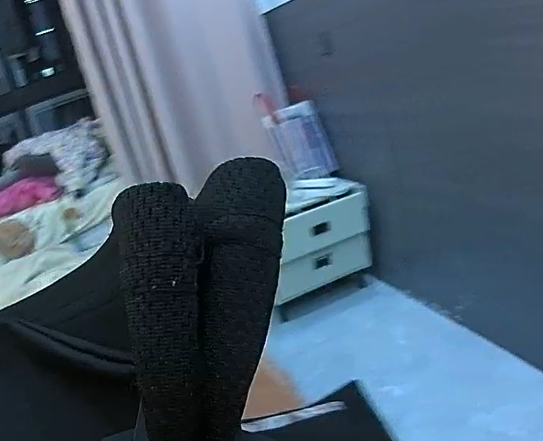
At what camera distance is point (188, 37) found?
1800mm

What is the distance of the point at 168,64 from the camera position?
5.847ft

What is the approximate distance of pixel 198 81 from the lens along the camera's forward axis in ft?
6.032

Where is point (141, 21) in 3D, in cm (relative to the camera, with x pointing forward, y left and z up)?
(170.2, 46.7, 77.5)

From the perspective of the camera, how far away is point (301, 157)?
1886mm

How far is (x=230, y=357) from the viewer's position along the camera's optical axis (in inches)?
3.06

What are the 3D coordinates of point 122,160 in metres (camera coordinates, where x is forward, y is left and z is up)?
(1.790, 0.562, 0.235)

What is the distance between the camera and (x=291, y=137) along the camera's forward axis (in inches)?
74.34

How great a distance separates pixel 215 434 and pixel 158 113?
1.820 m

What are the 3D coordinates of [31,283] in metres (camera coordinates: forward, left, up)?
(1.286, 0.698, -0.176)

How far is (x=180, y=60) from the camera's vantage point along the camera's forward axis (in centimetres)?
179.8

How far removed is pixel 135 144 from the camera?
5.882ft

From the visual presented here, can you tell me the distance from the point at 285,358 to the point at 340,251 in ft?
1.637

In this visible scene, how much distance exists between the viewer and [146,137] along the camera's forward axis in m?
1.801
